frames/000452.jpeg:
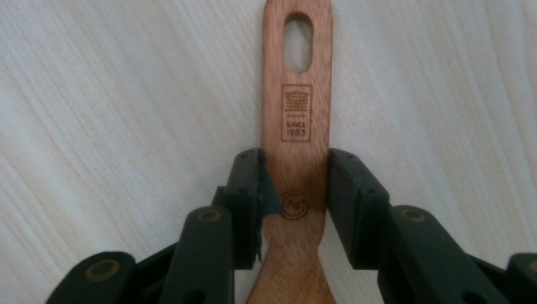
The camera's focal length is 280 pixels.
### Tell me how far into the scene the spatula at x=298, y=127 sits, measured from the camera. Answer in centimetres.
9.2 cm

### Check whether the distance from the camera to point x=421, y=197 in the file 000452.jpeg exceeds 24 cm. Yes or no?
No

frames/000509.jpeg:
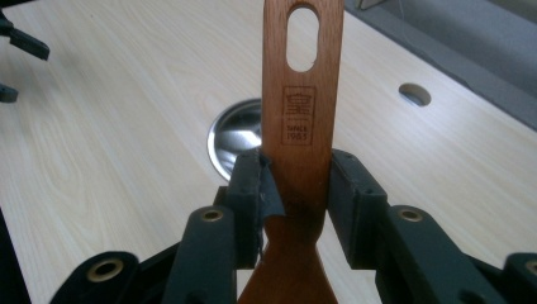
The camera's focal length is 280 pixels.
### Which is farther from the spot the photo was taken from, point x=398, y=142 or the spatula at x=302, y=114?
Point x=398, y=142

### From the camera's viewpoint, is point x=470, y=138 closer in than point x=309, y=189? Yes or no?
No

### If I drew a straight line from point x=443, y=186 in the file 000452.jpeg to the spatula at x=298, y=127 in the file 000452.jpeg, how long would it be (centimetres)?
7.9 cm

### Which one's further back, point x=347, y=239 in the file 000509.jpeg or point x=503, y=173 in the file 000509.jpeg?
Point x=503, y=173 in the file 000509.jpeg

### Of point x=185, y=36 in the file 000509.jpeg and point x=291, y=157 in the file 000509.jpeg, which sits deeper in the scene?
Point x=185, y=36 in the file 000509.jpeg

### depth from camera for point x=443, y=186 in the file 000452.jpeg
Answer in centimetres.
12.3 cm

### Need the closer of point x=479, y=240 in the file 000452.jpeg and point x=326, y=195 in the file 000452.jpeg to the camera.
Point x=326, y=195 in the file 000452.jpeg

